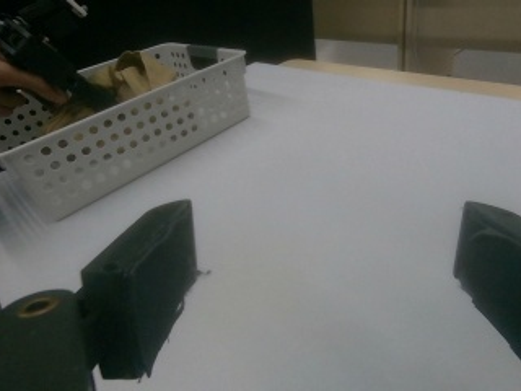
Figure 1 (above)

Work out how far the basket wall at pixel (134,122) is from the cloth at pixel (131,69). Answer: 10.4 cm.
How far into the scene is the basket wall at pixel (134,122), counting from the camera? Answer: 38.4 cm.
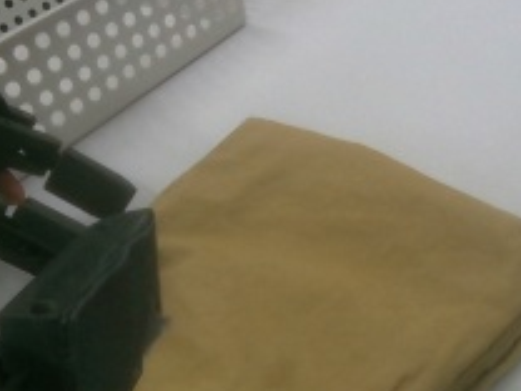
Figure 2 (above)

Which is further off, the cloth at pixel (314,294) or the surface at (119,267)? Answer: The cloth at pixel (314,294).
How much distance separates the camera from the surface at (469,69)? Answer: 33.7 cm.
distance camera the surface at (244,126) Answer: 30.4 cm.
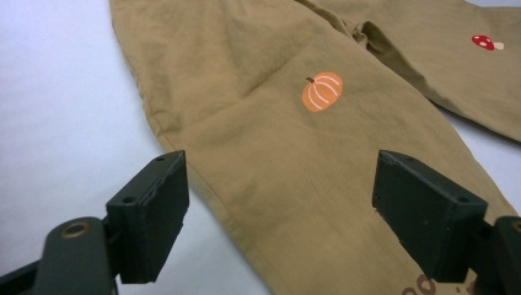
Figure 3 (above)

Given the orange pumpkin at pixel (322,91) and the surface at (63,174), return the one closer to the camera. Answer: The surface at (63,174).
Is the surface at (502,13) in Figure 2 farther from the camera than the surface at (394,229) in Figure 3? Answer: Yes.
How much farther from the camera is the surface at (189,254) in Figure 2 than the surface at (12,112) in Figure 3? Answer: 8.4 cm.
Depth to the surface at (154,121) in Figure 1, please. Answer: 39.7 cm.
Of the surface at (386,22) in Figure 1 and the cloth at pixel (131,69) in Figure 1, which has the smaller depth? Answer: The cloth at pixel (131,69) in Figure 1.
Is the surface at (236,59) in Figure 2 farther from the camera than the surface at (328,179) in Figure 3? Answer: Yes.
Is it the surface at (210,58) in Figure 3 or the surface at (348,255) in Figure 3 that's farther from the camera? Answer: The surface at (210,58) in Figure 3.
